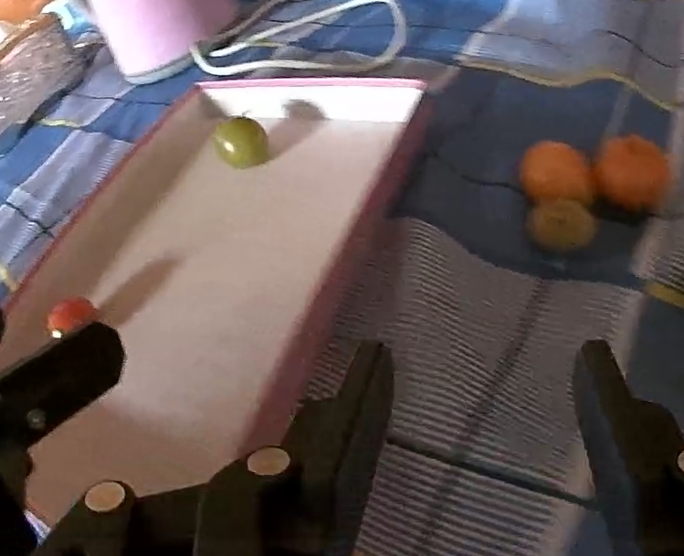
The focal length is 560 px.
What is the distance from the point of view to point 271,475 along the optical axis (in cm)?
8.2

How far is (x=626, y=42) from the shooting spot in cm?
32.5

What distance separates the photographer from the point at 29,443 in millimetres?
115

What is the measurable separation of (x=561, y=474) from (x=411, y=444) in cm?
5.5

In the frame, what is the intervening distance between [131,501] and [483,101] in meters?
0.327

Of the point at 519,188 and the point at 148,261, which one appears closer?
the point at 519,188

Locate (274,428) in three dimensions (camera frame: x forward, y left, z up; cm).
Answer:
(21.3, 2.8, -5.8)

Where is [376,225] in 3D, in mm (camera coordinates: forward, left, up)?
(280, -17, 26)

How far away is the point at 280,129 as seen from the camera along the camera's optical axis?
379 millimetres

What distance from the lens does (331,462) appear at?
0.281ft

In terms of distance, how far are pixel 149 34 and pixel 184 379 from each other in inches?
15.00

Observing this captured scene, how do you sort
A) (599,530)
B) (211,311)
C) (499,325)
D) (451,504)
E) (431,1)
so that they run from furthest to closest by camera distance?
(431,1), (211,311), (499,325), (451,504), (599,530)

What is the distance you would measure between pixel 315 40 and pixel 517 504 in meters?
0.426

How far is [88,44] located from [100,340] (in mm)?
707

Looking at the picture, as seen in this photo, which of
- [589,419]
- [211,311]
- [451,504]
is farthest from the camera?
[211,311]

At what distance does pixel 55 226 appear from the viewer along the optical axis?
39.0 cm

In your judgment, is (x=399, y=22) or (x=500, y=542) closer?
(x=500, y=542)

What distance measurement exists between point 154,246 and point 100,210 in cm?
5.0

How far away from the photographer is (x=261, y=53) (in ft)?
1.597

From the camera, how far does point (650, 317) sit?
21.2cm

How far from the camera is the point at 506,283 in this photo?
24.9cm

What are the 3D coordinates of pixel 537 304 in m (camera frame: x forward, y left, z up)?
(0.235, -0.084, -0.013)

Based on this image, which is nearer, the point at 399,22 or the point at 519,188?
the point at 519,188
